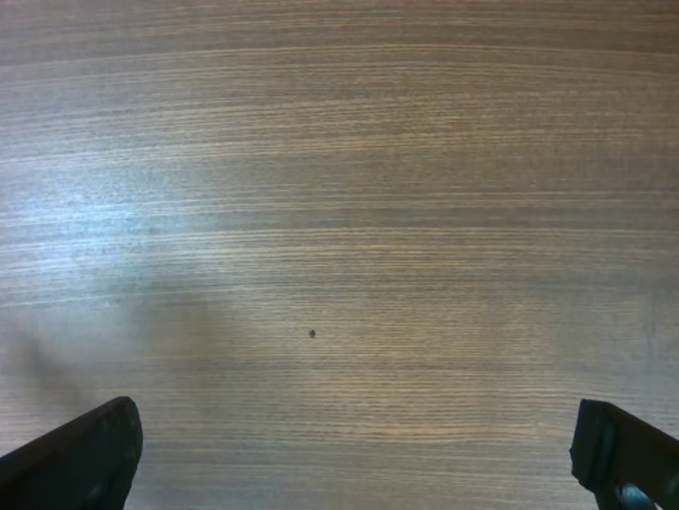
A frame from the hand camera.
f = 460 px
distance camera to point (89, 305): 35.0 cm
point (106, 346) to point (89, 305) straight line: 3.3 cm
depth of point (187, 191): 34.3 cm
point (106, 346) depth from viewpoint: 34.8 cm
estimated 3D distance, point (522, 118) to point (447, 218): 8.9 cm
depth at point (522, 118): 31.7 cm
